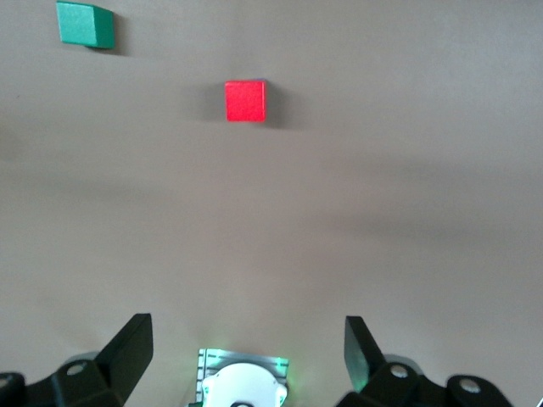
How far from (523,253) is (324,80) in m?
0.478

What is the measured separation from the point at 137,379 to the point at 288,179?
44.3 centimetres

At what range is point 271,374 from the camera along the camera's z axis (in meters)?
0.722

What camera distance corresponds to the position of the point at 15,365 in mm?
728

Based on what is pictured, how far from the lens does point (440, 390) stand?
103 millimetres

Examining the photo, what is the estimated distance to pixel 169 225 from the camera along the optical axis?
59.0 cm

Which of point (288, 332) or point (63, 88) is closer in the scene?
point (63, 88)

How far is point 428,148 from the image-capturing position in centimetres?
52.6

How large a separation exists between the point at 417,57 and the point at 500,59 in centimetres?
12.1

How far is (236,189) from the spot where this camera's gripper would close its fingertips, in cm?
41.0

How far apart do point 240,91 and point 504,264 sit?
564mm

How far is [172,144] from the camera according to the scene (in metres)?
0.535

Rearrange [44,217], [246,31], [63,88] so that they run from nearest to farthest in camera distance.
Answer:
1. [246,31]
2. [63,88]
3. [44,217]

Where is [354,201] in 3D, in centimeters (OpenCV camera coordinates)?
(13.8, -0.6, 56.4)

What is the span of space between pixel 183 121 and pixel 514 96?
51.0 cm

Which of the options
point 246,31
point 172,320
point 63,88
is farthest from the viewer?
point 172,320

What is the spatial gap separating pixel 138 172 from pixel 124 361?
0.481m

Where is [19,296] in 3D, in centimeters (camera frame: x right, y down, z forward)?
(-51.5, 18.5, 65.8)

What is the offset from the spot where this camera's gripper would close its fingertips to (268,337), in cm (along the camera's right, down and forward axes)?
(0.0, 21.8, 51.9)

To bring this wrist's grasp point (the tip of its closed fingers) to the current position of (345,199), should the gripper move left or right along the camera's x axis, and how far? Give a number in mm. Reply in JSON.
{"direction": "right", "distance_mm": 134}

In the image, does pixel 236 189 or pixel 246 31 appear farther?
pixel 236 189

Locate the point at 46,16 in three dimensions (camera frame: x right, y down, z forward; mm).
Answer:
(-328, -272, 470)

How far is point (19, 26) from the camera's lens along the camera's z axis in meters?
0.475

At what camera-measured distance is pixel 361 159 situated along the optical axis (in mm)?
537

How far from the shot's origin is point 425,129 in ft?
1.689

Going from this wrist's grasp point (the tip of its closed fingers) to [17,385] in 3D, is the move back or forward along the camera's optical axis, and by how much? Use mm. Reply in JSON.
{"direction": "back", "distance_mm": 61}

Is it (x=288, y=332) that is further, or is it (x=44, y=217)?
(x=288, y=332)
